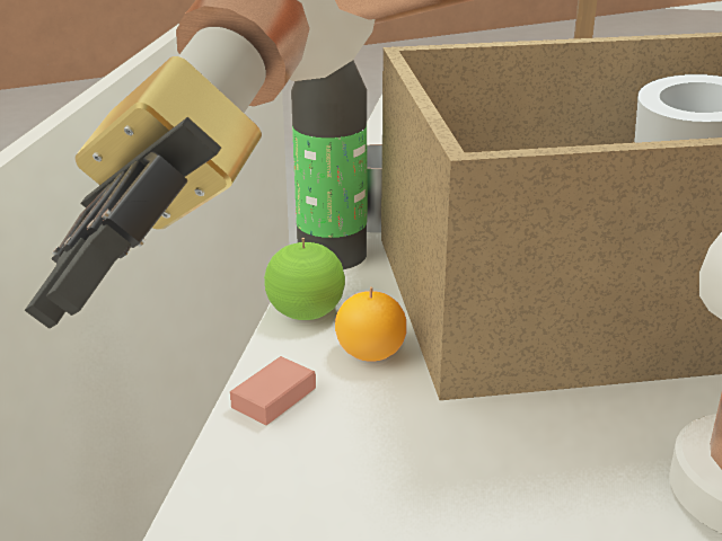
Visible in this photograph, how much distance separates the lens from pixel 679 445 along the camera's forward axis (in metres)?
0.696

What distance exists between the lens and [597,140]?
1.022 metres

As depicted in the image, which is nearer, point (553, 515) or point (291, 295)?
point (553, 515)

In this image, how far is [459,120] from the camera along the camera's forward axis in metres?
0.987

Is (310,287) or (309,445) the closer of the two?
(309,445)

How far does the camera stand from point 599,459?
0.734 metres

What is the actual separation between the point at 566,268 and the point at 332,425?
0.229m

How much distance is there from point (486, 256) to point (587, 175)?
0.322 ft

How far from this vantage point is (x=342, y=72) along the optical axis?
2.974ft

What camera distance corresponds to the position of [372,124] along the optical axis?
1.380 meters

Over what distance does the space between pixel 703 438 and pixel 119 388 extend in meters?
0.753

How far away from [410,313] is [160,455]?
0.613 m

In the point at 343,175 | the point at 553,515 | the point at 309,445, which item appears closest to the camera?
the point at 553,515

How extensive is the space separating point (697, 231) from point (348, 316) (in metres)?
0.299

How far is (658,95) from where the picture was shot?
921mm

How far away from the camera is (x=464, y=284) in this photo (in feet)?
2.448

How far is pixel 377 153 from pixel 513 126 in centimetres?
17.0

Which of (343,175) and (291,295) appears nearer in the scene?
(291,295)

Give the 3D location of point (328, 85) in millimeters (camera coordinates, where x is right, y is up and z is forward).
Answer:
(-31, 179, 904)

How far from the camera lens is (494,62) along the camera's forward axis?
3.154ft

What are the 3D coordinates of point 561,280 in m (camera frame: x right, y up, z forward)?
(0.162, -0.008, 0.758)

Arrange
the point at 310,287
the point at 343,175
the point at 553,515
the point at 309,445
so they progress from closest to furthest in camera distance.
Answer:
the point at 553,515
the point at 309,445
the point at 310,287
the point at 343,175

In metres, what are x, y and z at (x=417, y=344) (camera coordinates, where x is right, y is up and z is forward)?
(0.053, -0.069, 0.875)
